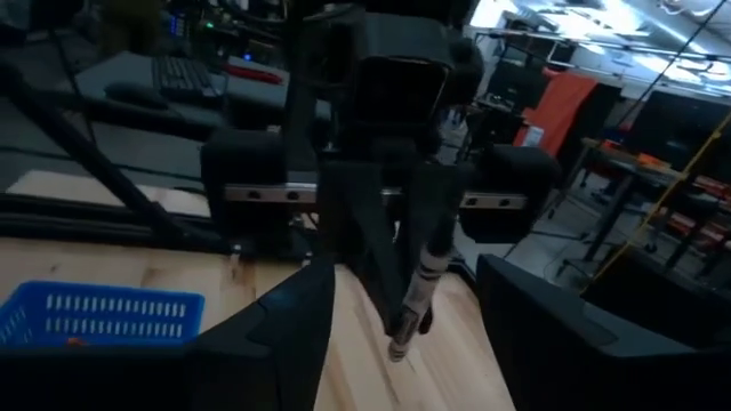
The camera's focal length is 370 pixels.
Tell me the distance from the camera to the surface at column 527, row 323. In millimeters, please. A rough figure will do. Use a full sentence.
Measured from the camera, the surface at column 527, row 323 is 77 millimetres away.
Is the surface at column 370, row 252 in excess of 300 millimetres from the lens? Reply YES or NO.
NO.
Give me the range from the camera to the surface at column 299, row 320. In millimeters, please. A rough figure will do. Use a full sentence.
The image puts the surface at column 299, row 320 at a depth of 73 millimetres.
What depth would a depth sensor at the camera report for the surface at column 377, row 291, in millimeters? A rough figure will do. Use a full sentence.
The camera sees the surface at column 377, row 291 at a depth of 159 millimetres.
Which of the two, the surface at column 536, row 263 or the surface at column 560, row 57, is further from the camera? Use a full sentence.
In terms of distance to the camera, between the surface at column 536, row 263 and the surface at column 560, row 57 the larger belongs to the surface at column 560, row 57.
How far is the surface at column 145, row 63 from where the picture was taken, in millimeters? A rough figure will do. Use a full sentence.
The range from the camera to the surface at column 145, row 63 is 1088 millimetres.
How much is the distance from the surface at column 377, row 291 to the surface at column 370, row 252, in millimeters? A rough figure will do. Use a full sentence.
From the surface at column 377, row 291 to the surface at column 370, row 252 it is 17 millimetres.
